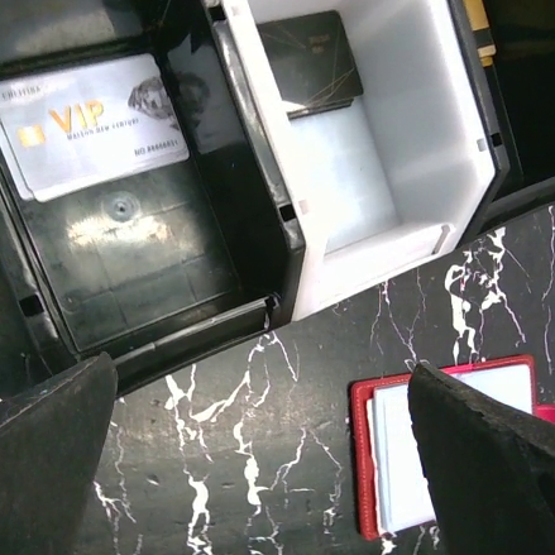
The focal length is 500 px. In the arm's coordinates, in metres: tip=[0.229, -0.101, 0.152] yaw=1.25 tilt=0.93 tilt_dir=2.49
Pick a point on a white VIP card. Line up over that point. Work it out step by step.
White VIP card: at (76, 129)
Where the gripper would land: (181, 343)
Offset right in the picture ≈ -0.048 m
Offset up in the picture ≈ 0.109 m
Picture right, in the arm's axes = (cos(yaw), sin(yaw)) = (cos(1.25), sin(1.25)) = (0.315, 0.949)
Picture up, in the arm's axes = (-sin(yaw), cos(yaw)) = (-0.949, 0.315)
Move = offset right × picture right + offset up × picture up = -0.048 × (0.315, 0.949) + 0.109 × (-0.949, 0.315) = (-0.119, -0.011) m
Target = tip + move = (0.229, -0.101) + (-0.119, -0.011) = (0.110, -0.112) m
Length of the move = √((-0.119)² + (-0.011)²) = 0.120 m
Lined up before moving (within 0.02 m)? 0.120 ≥ 0.02, so no
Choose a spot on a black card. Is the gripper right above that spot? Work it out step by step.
Black card: at (309, 53)
Where the gripper would land: (181, 343)
Offset right in the picture ≈ 0.084 m
Offset up in the picture ≈ 0.172 m
Picture right, in the arm's axes = (cos(yaw), sin(yaw)) = (cos(1.25), sin(1.25)) = (0.315, 0.949)
Picture up, in the arm's axes = (-sin(yaw), cos(yaw)) = (-0.949, 0.315)
Move = offset right × picture right + offset up × picture up = 0.084 × (0.315, 0.949) + 0.172 × (-0.949, 0.315) = (-0.137, 0.134) m
Target = tip + move = (0.229, -0.101) + (-0.137, 0.134) = (0.092, 0.033) m
Length of the move = √((-0.137)² + 0.134²) = 0.192 m
Lined up (within 0.02 m)? 0.192 ≥ 0.02, so no
